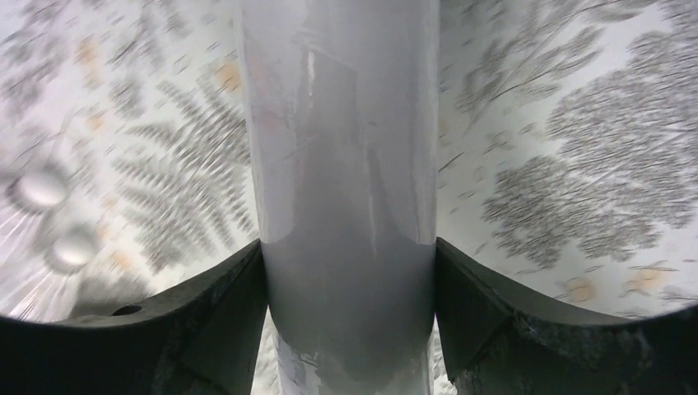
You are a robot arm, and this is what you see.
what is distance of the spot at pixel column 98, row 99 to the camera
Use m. Roughly 0.221m.
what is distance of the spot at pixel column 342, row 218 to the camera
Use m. Roughly 0.099m.
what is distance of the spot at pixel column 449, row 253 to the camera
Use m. Roughly 0.121m.
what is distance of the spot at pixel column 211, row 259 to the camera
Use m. Roughly 0.247m.
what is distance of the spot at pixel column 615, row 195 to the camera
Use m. Roughly 0.161m.
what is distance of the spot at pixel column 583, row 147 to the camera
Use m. Roughly 0.157m.
